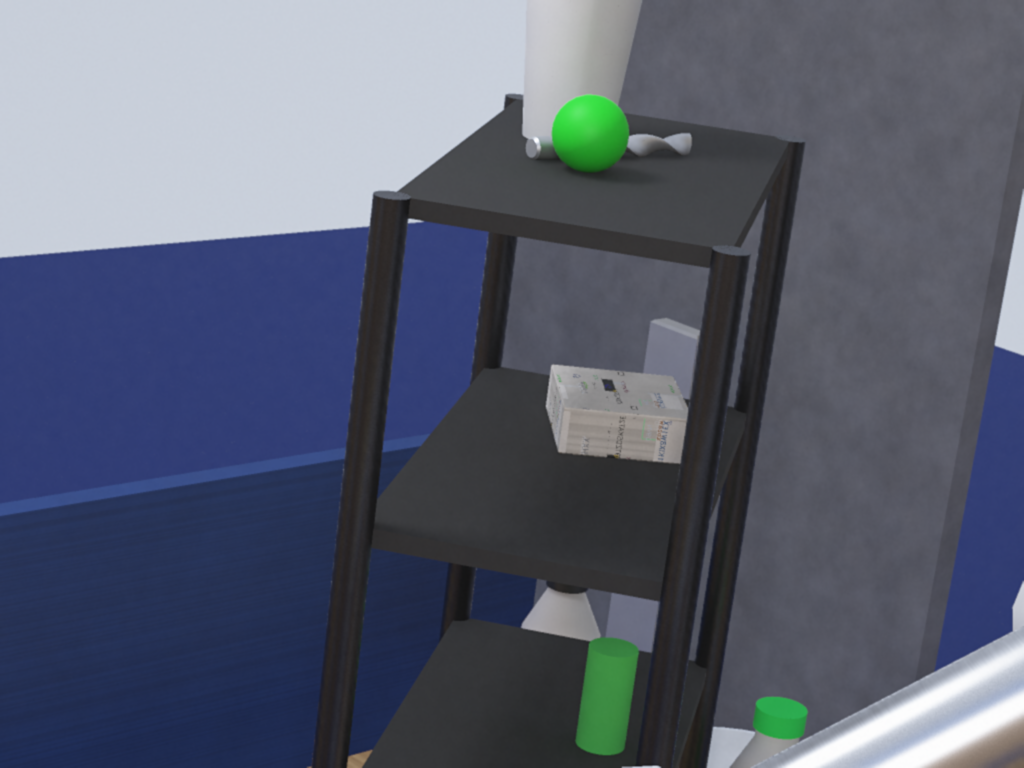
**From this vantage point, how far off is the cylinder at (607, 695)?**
about 1.36 metres

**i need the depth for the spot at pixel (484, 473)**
about 1.29 metres

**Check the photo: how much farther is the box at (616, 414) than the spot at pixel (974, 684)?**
about 0.37 metres

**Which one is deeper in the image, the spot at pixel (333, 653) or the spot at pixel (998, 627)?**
the spot at pixel (998, 627)

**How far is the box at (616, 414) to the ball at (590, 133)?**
about 0.18 metres

